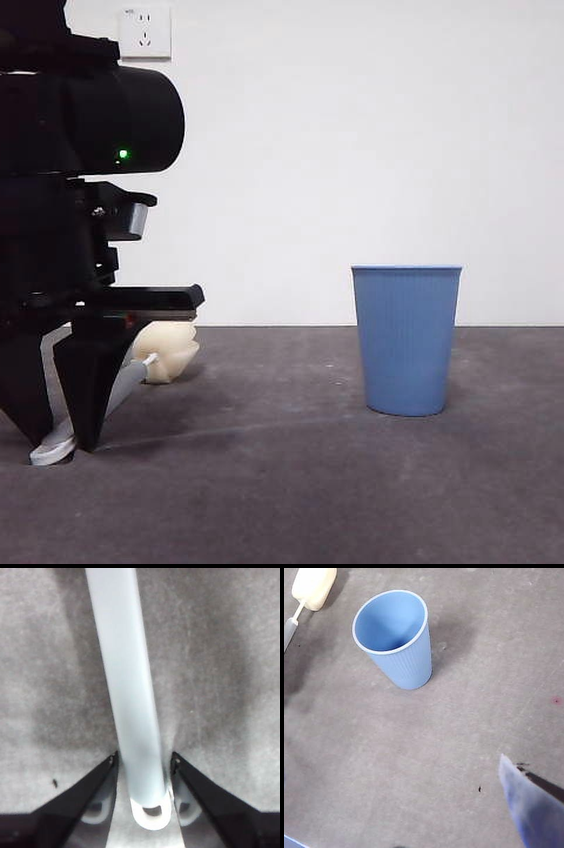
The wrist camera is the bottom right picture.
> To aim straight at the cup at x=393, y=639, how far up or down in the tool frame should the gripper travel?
Up: 1.0 cm
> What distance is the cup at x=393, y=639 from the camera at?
38.9 cm
